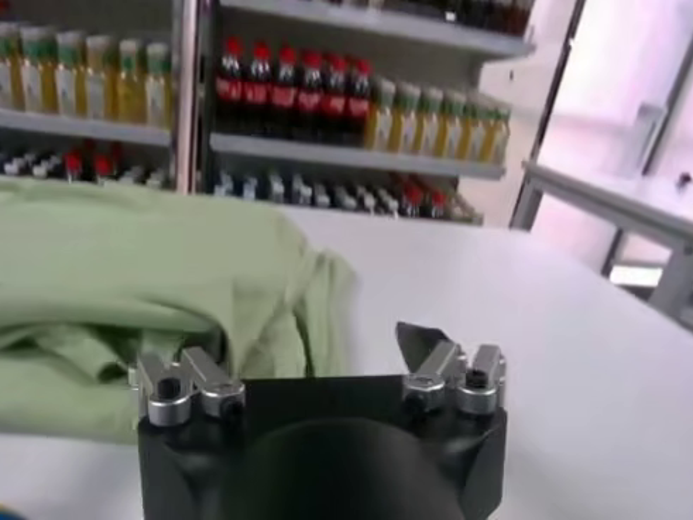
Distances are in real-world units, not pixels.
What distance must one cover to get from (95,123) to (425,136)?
0.894 m

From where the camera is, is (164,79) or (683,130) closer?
(164,79)

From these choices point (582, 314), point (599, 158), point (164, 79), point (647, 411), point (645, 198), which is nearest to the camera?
point (647, 411)

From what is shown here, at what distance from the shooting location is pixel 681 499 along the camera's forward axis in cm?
21.3

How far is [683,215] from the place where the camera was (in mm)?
827

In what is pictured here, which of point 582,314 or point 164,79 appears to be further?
point 164,79

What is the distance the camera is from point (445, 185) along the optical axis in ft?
5.521

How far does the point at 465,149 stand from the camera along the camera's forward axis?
1391 mm

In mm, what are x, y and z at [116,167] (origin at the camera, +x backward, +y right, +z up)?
(-1273, -651, 261)

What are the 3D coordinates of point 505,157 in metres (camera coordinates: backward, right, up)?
(-1.477, 0.500, 0.321)

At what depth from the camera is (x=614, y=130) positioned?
6.784 feet

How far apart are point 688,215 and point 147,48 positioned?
1248mm

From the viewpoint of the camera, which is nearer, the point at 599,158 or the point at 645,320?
the point at 645,320

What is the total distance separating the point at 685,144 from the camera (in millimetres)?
2143

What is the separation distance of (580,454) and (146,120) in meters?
1.248

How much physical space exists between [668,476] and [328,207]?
3.896 feet

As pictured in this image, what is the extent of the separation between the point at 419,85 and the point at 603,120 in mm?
1130

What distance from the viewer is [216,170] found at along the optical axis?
1.421m

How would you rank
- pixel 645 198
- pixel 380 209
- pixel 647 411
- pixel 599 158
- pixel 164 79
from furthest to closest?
pixel 599 158
pixel 380 209
pixel 164 79
pixel 645 198
pixel 647 411

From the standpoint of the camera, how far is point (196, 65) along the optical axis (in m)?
1.070

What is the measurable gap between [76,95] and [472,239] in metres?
1.100

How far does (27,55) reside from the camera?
107.9 cm

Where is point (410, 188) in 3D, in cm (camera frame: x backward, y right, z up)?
(-151.2, 20.4, 23.1)
